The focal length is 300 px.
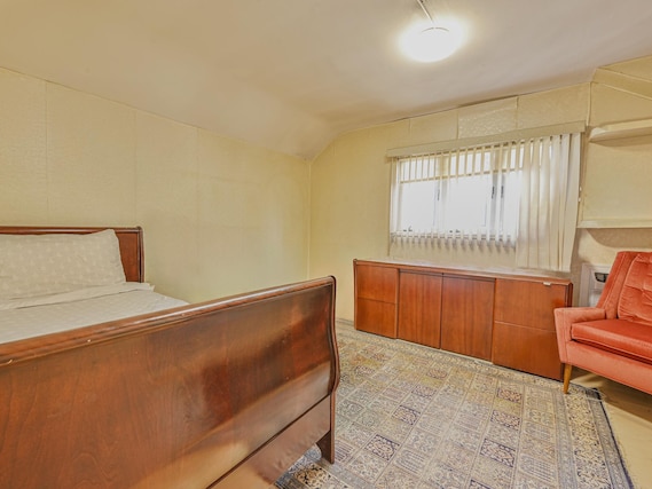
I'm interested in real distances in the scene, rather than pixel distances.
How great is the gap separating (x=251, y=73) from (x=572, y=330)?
323 cm

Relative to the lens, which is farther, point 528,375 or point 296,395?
point 528,375

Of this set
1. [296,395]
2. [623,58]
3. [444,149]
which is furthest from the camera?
[444,149]

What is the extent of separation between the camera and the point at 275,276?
13.1ft

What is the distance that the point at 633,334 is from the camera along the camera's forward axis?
1.76m

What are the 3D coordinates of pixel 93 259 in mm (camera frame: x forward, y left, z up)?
(2208, 1666, -107)

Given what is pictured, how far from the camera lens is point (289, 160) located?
405cm

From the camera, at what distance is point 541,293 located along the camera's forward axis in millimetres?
2305

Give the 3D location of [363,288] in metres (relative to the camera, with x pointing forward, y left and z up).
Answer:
(3.40, -0.44, -0.50)

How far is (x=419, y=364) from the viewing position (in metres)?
2.59

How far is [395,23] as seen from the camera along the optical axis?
6.24 ft

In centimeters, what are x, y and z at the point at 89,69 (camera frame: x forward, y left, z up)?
(225, 172, 128)

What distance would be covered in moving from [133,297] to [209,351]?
4.79ft

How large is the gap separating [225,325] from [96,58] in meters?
2.37

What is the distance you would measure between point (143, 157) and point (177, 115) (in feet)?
1.69

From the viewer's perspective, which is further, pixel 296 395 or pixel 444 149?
pixel 444 149

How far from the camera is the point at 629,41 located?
1974mm

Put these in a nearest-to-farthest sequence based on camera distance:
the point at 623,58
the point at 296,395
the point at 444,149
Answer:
the point at 296,395, the point at 623,58, the point at 444,149

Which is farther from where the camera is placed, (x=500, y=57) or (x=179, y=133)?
(x=179, y=133)

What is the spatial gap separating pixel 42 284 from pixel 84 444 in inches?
69.9

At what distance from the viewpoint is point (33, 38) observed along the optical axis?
1.98 m

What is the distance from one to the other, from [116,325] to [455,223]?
302 centimetres

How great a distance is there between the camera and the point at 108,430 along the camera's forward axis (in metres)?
0.77
